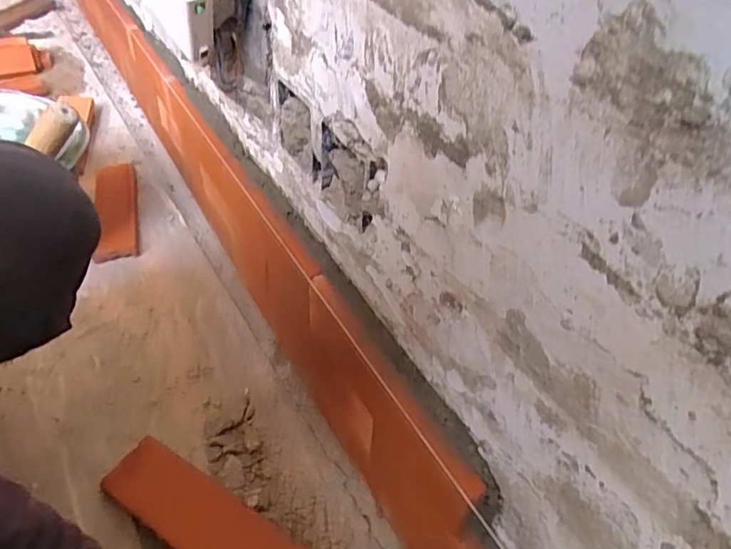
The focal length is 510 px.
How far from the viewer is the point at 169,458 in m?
0.50

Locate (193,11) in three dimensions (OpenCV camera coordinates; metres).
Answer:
(-0.138, -0.211, 0.412)

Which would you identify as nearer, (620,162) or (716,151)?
(716,151)

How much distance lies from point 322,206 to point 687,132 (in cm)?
32.7

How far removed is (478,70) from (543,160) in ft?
0.18

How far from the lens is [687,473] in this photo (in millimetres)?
210

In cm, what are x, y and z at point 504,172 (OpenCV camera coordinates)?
(6.6, -4.8, 24.6)

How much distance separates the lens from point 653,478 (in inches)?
8.89

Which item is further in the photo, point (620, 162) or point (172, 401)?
point (172, 401)

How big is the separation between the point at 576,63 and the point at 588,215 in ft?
0.19

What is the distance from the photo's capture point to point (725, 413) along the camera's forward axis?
187 mm

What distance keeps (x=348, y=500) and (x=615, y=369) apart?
1.135 feet

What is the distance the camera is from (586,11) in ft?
0.60

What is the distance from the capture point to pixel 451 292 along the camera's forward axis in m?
0.32

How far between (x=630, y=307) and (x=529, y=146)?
0.264 feet

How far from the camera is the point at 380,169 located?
1.212 ft

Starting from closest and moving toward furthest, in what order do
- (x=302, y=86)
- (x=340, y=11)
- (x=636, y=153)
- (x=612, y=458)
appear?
(x=636, y=153)
(x=612, y=458)
(x=340, y=11)
(x=302, y=86)

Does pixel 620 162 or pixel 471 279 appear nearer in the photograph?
pixel 620 162

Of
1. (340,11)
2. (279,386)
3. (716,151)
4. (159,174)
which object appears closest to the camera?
(716,151)

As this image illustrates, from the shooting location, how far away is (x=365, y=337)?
42.3cm

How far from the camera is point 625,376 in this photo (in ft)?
0.73

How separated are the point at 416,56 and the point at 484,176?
0.251ft

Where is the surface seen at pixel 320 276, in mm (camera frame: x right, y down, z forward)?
(-41, 2, 466)
